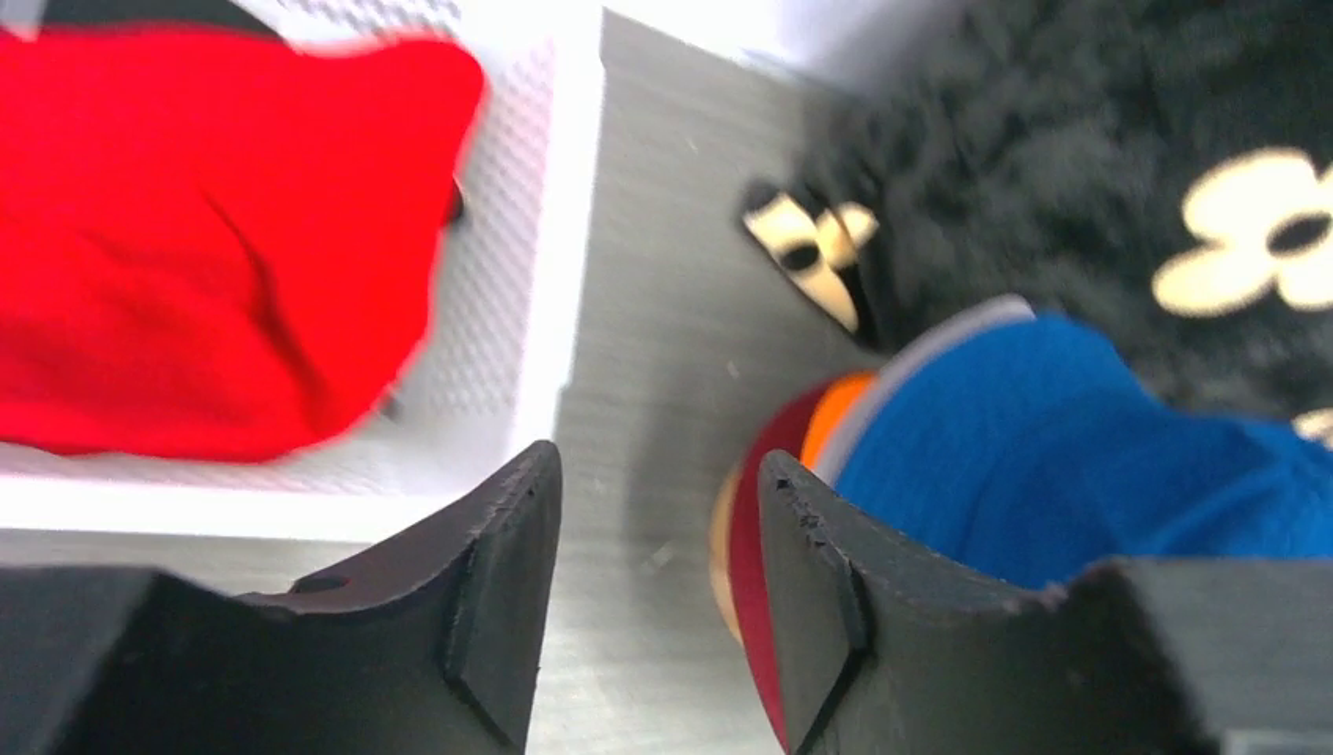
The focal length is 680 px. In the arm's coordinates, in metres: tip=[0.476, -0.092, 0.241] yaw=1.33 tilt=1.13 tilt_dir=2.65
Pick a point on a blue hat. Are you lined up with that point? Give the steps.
Blue hat: at (1025, 463)
Spot straight below the gripper: (457, 494)
Offset right in the picture ~ 0.163 m
Offset up in the picture ~ 0.007 m
Picture right, in the arm's axes = (cos(yaw), sin(yaw)) = (cos(1.33), sin(1.33)) = (0.238, 0.971)
Picture up, in the arm's axes = (-sin(yaw), cos(yaw)) = (-0.971, 0.238)
Move = offset right * picture right + offset up * picture up = 0.163 * (0.238, 0.971) + 0.007 * (-0.971, 0.238) = (0.032, 0.160) m
New position = tip + move = (0.476, -0.092) + (0.032, 0.160) = (0.508, 0.068) m
Distance to move = sqrt(0.032**2 + 0.160**2) = 0.163 m
Lined up (within 0.02 m)? 0.163 >= 0.02, so no
